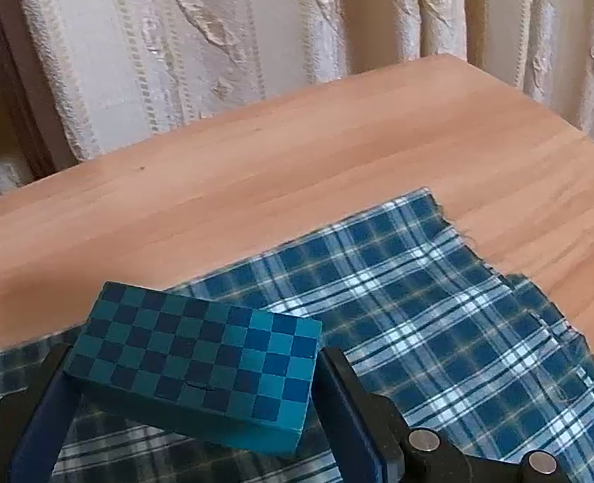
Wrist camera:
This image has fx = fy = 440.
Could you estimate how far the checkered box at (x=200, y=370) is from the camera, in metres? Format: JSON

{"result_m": 0.095}

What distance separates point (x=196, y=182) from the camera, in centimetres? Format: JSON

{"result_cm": 28.6}

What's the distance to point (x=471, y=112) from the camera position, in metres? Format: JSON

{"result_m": 0.326}

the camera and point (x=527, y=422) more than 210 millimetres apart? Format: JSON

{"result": false}

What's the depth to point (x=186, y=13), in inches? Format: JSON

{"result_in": 19.2}

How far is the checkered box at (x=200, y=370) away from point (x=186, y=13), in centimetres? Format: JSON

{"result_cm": 51.6}

